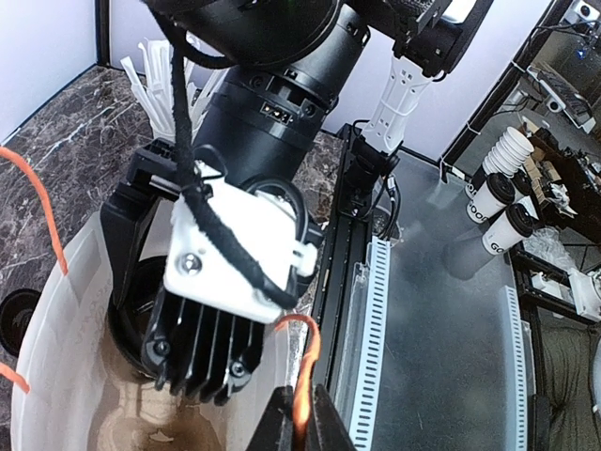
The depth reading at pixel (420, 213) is 68.2 centimetres.
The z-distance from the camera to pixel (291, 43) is 10.2 centimetres.
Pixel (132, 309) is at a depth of 18.0 centimetres.
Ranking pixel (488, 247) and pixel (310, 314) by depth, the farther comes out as pixel (488, 247).
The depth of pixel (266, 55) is 10.3 centimetres.
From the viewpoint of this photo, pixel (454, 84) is 64.4 centimetres away.
